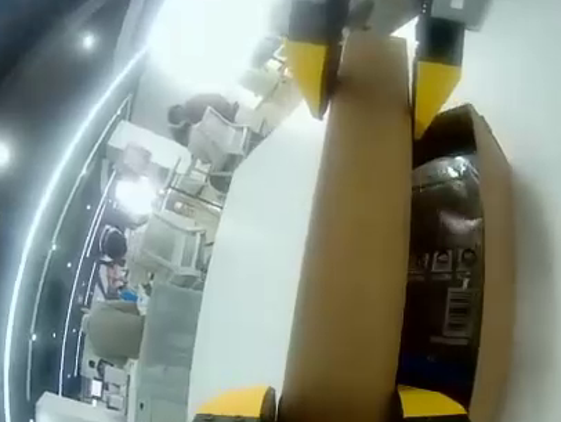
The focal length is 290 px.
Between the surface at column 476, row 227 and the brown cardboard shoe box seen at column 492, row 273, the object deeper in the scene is the surface at column 476, row 227.
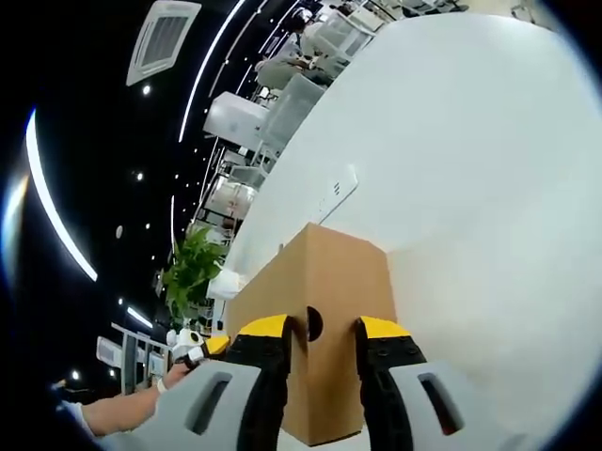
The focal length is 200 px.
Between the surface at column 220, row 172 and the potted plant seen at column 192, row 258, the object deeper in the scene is the surface at column 220, row 172.
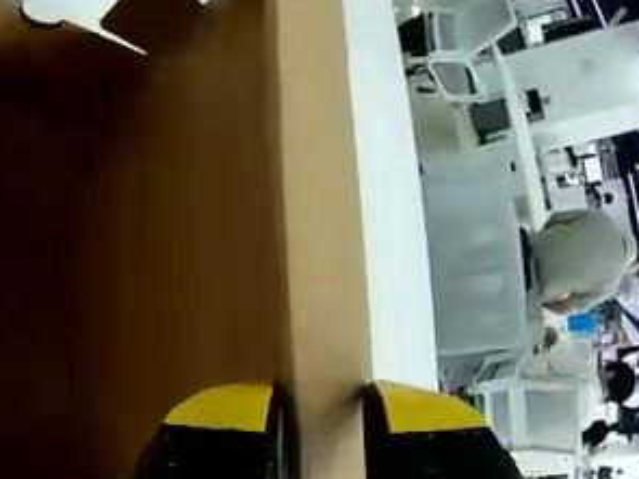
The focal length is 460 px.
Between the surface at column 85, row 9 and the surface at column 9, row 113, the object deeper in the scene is the surface at column 85, row 9.
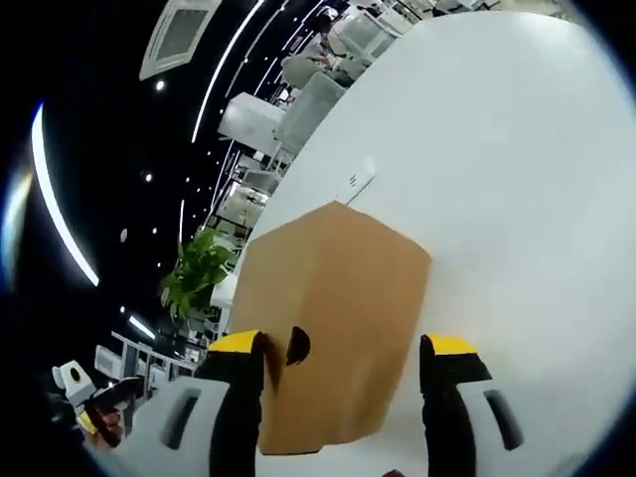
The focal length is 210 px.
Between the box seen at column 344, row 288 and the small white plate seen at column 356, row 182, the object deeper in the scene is the small white plate.
